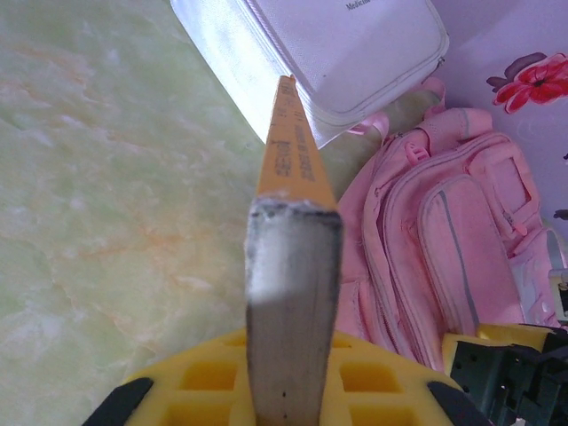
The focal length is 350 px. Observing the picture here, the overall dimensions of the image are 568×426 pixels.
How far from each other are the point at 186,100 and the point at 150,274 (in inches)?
6.32

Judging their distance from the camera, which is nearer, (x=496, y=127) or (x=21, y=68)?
(x=21, y=68)

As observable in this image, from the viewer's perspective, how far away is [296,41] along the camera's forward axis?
280mm

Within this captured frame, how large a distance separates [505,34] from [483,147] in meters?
0.146

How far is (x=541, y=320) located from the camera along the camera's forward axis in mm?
440

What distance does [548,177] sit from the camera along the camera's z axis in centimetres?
58.9

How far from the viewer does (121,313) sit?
0.846 feet

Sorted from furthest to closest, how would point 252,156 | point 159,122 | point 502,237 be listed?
point 502,237
point 252,156
point 159,122

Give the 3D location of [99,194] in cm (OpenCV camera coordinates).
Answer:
(-14.2, -1.4, 26.8)

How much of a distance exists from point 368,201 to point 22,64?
0.300 m

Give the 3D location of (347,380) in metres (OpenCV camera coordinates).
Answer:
(0.013, 0.034, 0.071)

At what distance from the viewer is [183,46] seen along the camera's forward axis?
0.332 metres

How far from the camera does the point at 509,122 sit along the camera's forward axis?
0.538 m

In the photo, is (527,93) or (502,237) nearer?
(502,237)

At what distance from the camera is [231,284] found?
0.306 metres

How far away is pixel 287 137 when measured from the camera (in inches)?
3.24

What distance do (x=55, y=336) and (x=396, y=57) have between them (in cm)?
37.7
